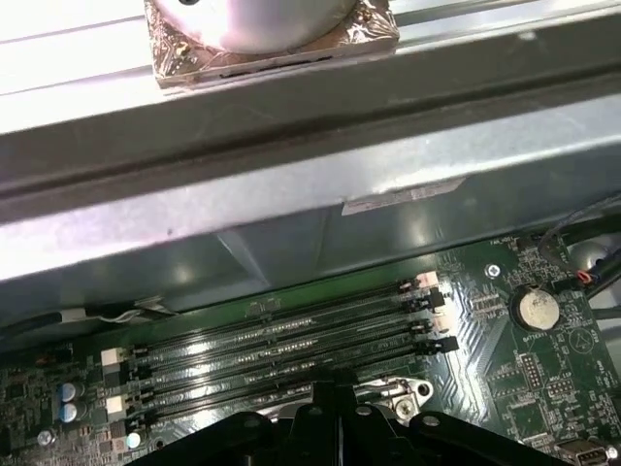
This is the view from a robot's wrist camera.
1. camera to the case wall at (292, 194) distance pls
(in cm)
4.9
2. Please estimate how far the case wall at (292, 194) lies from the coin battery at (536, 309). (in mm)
187
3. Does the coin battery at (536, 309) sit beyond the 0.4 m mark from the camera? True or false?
false
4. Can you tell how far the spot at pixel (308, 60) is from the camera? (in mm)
255
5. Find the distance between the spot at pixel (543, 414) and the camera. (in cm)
18.5
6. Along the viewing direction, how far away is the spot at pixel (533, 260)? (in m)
0.202
